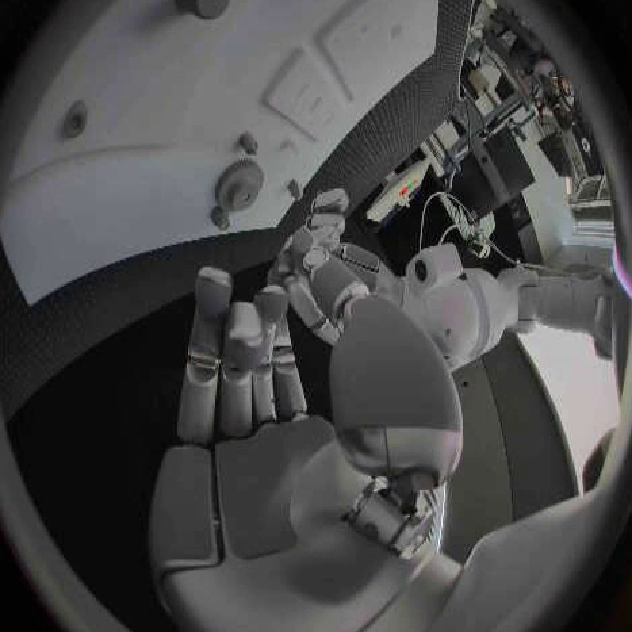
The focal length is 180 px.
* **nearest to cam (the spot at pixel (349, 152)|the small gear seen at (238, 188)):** The small gear seen at (238, 188).
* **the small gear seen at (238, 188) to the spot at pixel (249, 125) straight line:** 5.7 centimetres.
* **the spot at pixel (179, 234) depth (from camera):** 16.9 centimetres.
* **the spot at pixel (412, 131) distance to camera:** 33.4 centimetres.
